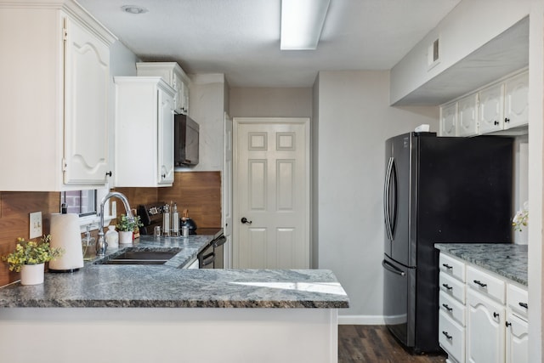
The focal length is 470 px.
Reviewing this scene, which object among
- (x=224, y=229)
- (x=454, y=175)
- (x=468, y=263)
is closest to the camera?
(x=468, y=263)

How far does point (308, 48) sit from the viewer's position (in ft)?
11.6

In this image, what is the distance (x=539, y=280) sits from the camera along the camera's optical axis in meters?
1.94

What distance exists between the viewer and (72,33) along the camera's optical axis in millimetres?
2031

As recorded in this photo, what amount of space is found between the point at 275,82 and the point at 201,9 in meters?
2.26

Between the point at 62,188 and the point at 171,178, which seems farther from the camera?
the point at 171,178

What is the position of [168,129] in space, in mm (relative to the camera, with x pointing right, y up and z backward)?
(-826, 414, -3736)

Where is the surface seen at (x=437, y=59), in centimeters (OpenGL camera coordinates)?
(112, 83, -317)

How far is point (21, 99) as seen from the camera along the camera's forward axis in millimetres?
1951

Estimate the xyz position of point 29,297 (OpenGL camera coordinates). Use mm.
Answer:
(-966, -464, -1860)

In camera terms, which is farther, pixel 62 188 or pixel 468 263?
pixel 468 263

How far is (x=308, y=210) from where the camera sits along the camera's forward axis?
5.46 metres

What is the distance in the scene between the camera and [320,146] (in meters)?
4.55

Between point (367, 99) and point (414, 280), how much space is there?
1.80m

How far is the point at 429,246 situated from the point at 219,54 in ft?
7.72

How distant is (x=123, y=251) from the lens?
3.21m

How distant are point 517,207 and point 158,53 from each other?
3.16 meters

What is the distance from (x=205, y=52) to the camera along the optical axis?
3.93 metres

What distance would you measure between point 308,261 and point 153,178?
261 cm

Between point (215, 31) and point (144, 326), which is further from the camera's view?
point (215, 31)

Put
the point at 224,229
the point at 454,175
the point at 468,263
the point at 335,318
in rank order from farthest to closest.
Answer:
the point at 224,229, the point at 454,175, the point at 468,263, the point at 335,318

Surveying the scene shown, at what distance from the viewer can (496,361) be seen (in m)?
2.73

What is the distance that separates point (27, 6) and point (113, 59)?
1.51 m
